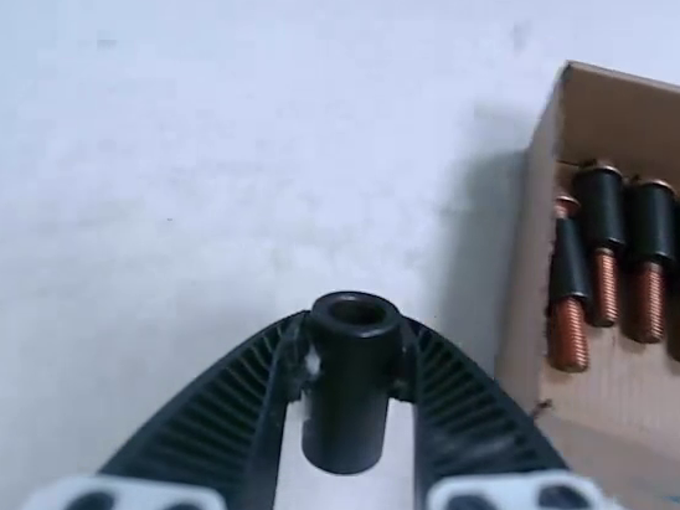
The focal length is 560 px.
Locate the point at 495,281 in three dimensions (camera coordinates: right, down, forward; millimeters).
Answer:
(62, 10, 220)

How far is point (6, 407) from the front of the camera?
0.187 metres

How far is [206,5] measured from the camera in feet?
1.002

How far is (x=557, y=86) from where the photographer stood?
218 mm

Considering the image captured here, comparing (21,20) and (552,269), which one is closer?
(552,269)

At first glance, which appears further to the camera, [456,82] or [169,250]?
[456,82]

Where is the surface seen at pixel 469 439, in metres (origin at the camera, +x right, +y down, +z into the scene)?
(0.021, 0.030, 0.090)

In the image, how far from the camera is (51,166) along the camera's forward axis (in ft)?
0.790

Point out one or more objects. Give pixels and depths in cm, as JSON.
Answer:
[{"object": "black sleeve", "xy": [351, 380], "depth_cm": 12.0}]

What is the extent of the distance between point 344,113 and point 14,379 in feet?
0.560

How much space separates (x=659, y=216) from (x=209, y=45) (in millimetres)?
226

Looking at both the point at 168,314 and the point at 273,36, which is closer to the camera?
the point at 168,314

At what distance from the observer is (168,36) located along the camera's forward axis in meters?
0.290

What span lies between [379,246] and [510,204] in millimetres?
63

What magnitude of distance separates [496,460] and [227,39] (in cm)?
26.3

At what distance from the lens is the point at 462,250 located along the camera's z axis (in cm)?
22.7

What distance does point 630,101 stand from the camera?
0.217 meters

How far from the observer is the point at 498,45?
29.8 centimetres
